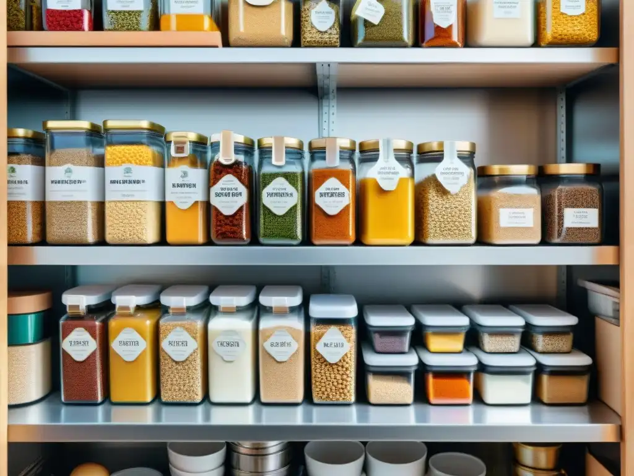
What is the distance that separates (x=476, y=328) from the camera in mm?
1145

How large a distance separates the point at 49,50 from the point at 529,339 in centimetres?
130

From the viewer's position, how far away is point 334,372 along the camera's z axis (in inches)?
41.4

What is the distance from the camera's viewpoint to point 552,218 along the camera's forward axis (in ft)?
3.46

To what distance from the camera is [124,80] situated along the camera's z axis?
1.24 meters

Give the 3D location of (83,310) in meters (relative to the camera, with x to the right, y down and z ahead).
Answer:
(-0.54, 0.17, 1.05)

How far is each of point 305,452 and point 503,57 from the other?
1.03 metres

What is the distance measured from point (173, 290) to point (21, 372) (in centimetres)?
38

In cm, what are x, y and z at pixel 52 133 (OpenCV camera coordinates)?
(-60, -24, 104)

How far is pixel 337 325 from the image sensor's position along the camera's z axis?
1042 mm

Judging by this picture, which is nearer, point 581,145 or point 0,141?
point 0,141

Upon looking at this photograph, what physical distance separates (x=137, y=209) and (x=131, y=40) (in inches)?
14.5

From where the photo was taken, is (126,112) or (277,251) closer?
(277,251)

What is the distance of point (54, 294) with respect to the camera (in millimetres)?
1351

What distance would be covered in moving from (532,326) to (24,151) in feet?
4.16

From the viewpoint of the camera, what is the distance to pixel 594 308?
3.74 feet

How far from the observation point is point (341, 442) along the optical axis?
122cm

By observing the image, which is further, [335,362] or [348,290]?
[348,290]

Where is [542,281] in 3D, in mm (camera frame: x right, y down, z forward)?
(666, 129, 1356)

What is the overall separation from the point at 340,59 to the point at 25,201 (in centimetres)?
77

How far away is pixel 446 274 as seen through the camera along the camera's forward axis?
53.8 inches
